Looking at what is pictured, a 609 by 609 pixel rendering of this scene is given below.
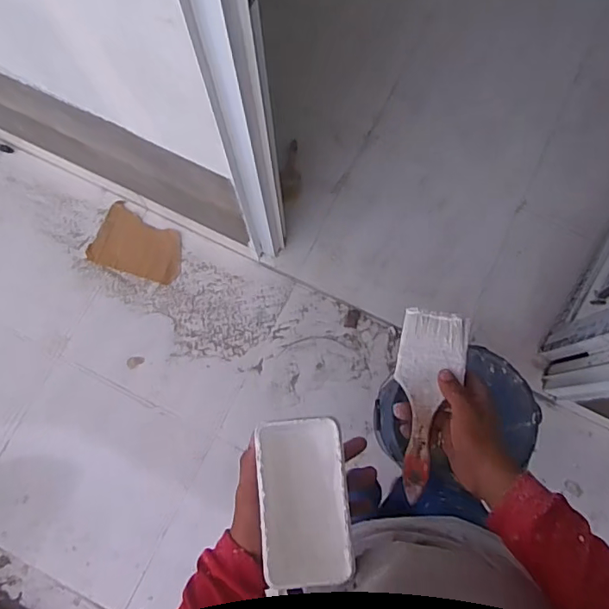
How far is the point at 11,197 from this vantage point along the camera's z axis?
160.4cm

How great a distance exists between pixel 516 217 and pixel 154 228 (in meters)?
1.07

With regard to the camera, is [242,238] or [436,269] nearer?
[242,238]

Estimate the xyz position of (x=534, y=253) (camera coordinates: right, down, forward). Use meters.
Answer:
(0.655, -0.146, 1.482)

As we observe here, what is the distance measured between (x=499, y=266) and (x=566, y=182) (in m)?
0.34

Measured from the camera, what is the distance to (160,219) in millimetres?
1588

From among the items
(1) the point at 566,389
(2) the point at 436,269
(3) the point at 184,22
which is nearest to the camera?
(3) the point at 184,22

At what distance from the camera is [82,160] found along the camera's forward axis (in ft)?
4.59

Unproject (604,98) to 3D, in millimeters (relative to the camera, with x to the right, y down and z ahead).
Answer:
(945, -648, 1639)

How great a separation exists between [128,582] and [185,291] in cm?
79.9

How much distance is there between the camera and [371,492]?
2.545 ft

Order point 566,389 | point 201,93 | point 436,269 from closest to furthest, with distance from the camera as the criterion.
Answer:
point 201,93 < point 566,389 < point 436,269

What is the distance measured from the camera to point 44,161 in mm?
1590

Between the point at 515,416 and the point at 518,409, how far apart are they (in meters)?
0.02

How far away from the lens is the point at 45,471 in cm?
145.4

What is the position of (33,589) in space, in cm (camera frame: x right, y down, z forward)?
(-73.6, 77.3, 140.9)

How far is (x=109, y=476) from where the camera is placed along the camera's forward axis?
1452 mm

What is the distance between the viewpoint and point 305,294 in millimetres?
1508

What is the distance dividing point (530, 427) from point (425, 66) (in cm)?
120.5

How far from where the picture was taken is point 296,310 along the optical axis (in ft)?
4.93

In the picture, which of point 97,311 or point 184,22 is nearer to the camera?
point 184,22

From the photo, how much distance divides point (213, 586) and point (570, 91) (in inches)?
69.70

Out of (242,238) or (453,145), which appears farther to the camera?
(453,145)
